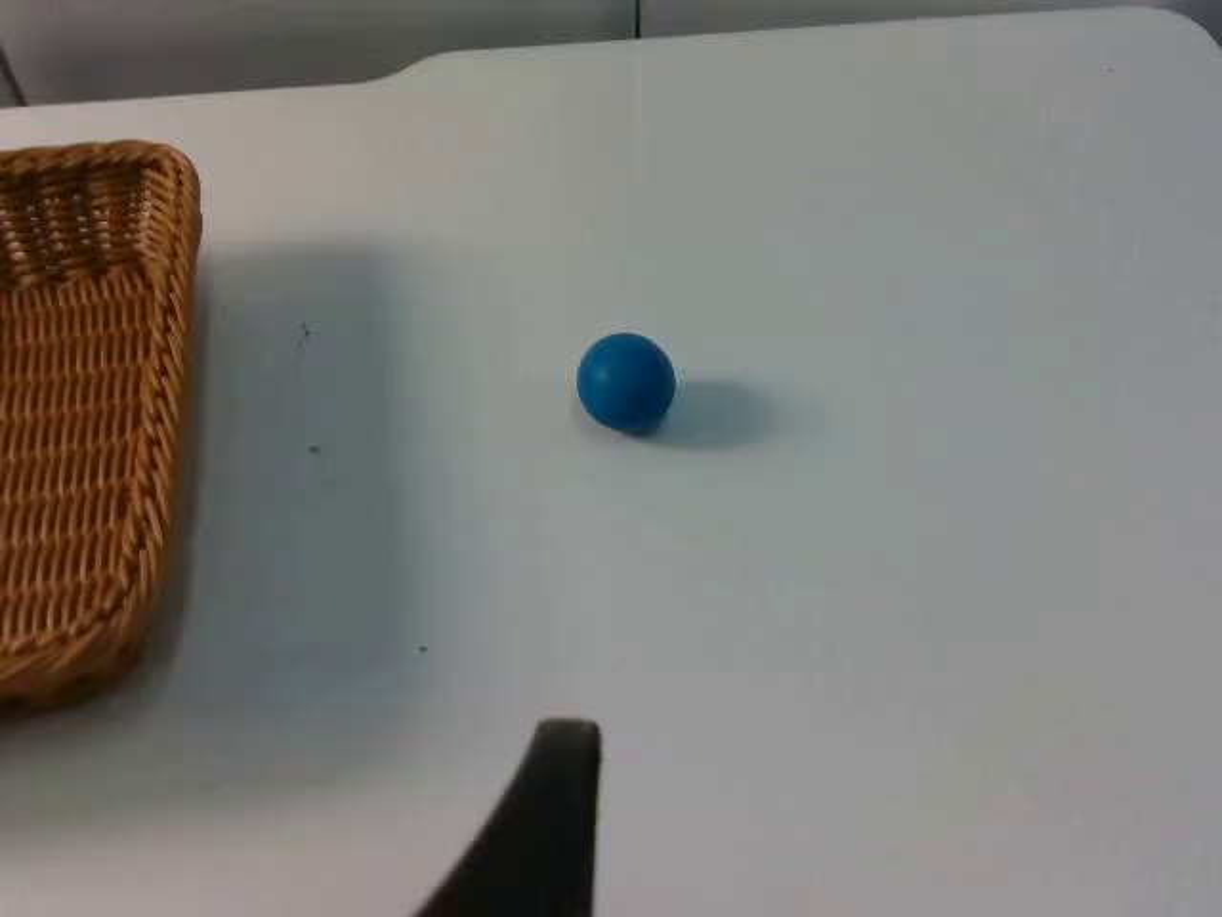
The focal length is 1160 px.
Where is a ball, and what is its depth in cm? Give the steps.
Position in the image: (629, 383)
Edges: (578, 366), (672, 398)
Size in pixels = √((672 − 578)² + (398 − 366)²) = 99 px
Real size ≈ 4.3 cm
Distance from the camera = focal length × real size / size in pixels = 1160 × 4.3 / 99 = 50.4 cm
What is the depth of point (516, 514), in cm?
49.7
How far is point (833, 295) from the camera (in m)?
0.58
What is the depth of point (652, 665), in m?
0.45
